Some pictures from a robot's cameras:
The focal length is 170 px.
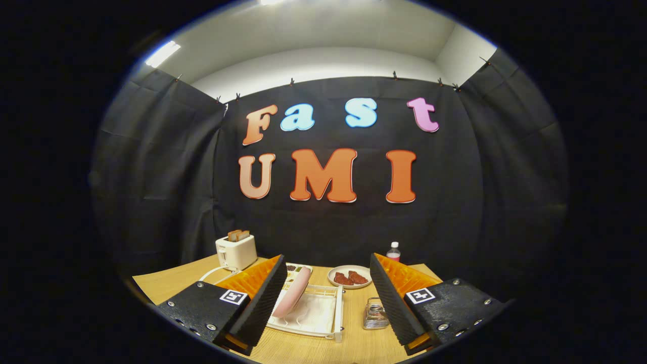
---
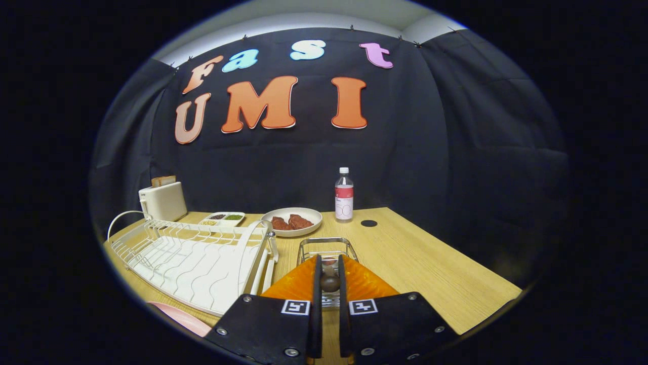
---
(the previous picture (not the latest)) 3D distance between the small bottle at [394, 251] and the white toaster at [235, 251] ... 62.7 centimetres
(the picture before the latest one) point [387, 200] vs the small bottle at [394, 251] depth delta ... 18.1 centimetres
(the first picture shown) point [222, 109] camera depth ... 103.0 centimetres
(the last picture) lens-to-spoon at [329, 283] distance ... 9.6 centimetres
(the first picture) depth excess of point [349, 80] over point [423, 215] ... 18.3 centimetres
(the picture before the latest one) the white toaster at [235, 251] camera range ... 54.5 centimetres
